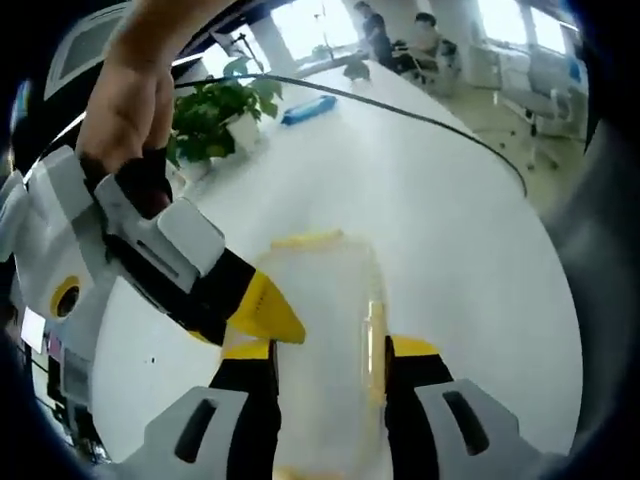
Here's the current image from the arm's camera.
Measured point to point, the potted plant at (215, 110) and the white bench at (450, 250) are 54.1 cm apart.
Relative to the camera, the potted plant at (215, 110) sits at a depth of 38.5 cm.
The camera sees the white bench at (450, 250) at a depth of 19.2 cm.
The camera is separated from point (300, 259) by 25.5 cm.
